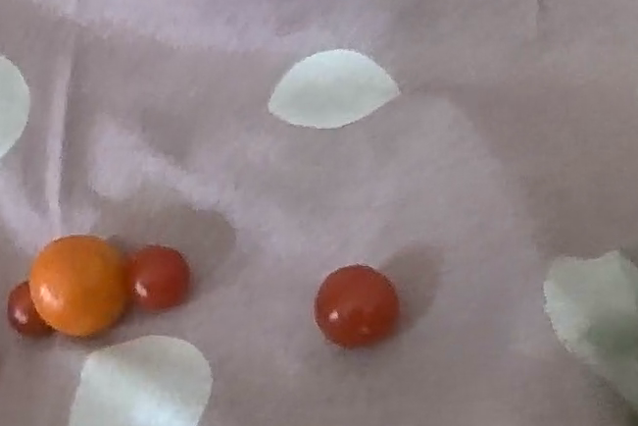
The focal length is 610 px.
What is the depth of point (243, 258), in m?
0.269
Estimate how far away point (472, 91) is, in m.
0.289
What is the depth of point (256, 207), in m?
0.271
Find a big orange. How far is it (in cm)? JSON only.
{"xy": [78, 284], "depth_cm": 24.0}
